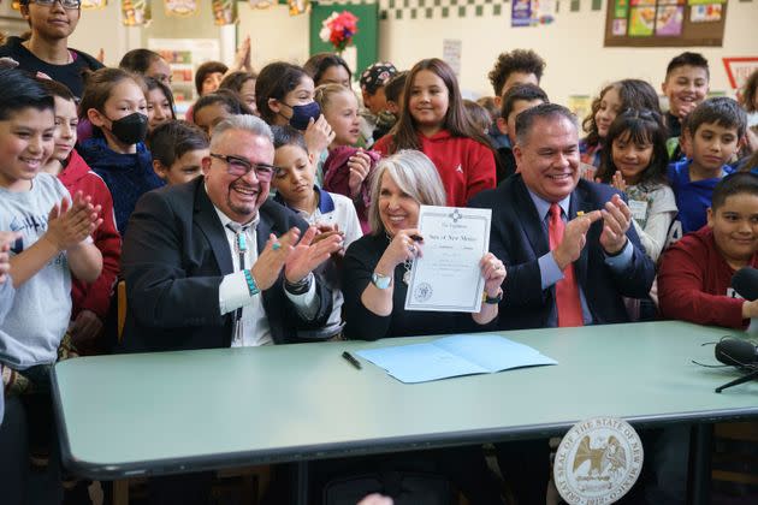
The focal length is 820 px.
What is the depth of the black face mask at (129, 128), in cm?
361.3
